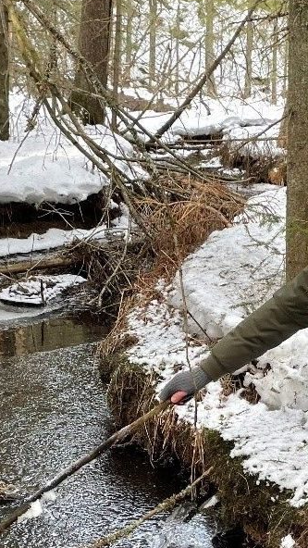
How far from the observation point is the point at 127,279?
764cm

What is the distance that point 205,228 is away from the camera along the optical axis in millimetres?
7521

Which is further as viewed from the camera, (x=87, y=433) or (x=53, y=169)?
(x=53, y=169)

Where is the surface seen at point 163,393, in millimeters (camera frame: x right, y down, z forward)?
(44, 572, 3786)

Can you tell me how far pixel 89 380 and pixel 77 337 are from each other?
4.32 feet

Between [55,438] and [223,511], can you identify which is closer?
[223,511]

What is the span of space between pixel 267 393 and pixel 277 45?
8.19ft

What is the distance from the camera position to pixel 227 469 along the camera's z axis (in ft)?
14.4

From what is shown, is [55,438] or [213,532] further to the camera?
[55,438]

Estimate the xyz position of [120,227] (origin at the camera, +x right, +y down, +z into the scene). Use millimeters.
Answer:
(-424, -590, 10268)

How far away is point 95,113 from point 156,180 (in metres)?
7.05

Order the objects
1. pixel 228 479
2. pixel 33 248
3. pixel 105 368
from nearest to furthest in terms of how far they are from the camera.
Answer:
1. pixel 228 479
2. pixel 105 368
3. pixel 33 248

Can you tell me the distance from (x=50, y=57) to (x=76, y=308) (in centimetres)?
473

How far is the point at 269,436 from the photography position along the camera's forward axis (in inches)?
172

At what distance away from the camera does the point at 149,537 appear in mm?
4543

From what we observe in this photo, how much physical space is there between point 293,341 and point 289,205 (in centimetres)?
105

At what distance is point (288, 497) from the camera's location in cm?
385

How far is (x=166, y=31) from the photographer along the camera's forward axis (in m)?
11.8

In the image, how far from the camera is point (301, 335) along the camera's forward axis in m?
4.66

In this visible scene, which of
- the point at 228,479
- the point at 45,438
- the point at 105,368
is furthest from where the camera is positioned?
the point at 105,368

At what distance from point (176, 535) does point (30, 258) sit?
6.28 metres

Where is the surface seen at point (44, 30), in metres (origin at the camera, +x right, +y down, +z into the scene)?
(-0.69, -1.54, 5.20)

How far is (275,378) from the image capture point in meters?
4.65
